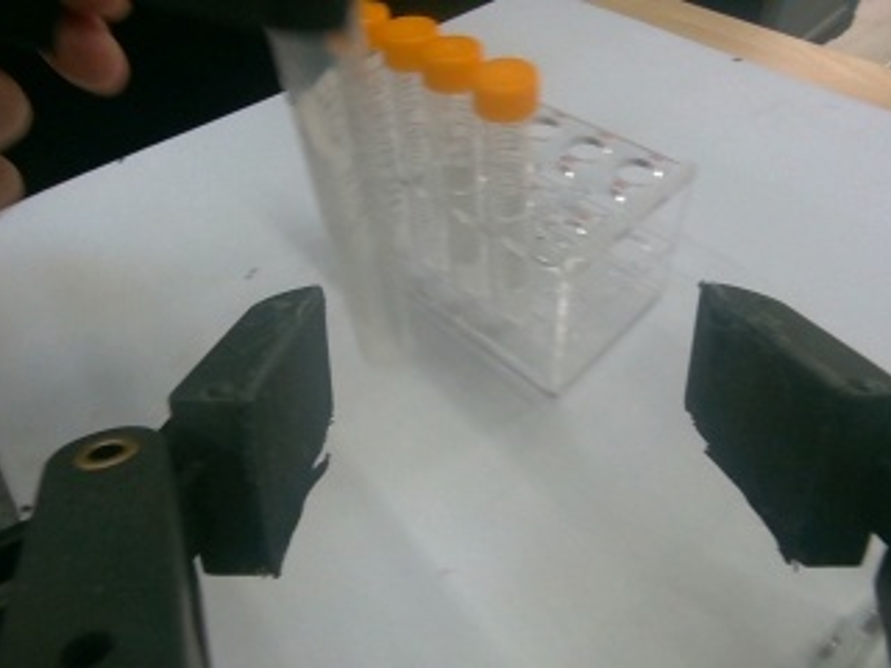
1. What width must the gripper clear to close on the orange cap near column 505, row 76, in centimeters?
roughly 1.8 centimeters
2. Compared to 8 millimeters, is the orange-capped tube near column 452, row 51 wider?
yep
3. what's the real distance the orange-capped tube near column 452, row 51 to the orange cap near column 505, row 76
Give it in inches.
roughly 1.0 inches
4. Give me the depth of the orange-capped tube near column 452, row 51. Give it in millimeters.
roughly 195 millimeters
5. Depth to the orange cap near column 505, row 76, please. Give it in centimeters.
roughly 18.2 centimeters
